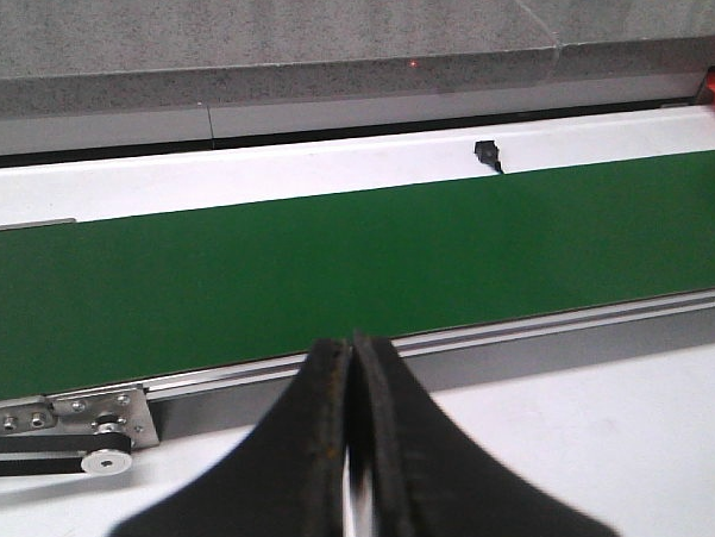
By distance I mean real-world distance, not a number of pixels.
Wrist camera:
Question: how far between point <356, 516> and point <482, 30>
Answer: 62.5 cm

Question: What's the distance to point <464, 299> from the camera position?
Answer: 39.7 cm

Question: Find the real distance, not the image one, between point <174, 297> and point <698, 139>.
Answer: 61.0 cm

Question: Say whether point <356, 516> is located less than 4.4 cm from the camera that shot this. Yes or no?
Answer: no

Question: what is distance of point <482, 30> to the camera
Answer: 63.6 cm

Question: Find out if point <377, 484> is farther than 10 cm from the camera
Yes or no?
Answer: no

